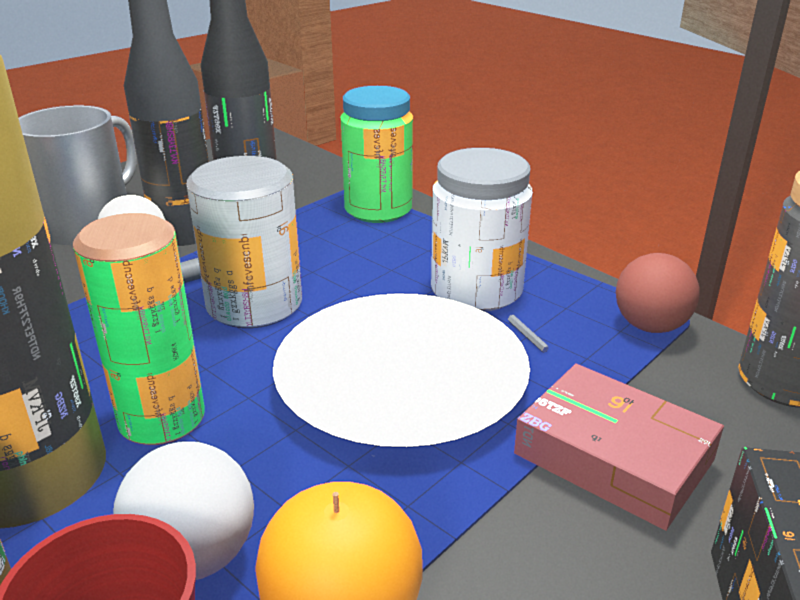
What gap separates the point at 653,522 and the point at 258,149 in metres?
0.482

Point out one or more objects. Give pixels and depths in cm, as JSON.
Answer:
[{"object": "ball", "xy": [193, 499], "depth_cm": 36.0}]

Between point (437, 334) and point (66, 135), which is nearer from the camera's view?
point (437, 334)

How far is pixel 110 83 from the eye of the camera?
4260mm

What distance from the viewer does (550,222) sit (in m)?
2.795

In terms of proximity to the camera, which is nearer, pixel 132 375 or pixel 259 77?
pixel 132 375

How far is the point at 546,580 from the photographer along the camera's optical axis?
0.396 meters

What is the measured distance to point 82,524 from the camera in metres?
0.326

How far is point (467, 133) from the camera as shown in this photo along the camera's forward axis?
11.741ft

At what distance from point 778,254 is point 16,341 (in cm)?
42.8

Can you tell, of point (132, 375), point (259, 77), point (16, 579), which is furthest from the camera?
point (259, 77)

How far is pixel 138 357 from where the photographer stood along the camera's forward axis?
1.441ft

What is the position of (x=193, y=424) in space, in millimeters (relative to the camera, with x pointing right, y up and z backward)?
(-126, -76, -483)

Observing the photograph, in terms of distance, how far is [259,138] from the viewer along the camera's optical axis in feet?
2.379

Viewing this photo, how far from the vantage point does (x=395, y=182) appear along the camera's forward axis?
715 mm

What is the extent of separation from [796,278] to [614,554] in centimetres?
20.0

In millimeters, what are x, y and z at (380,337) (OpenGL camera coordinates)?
(-14, -27, -568)

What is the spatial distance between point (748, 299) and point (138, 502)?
2.303m
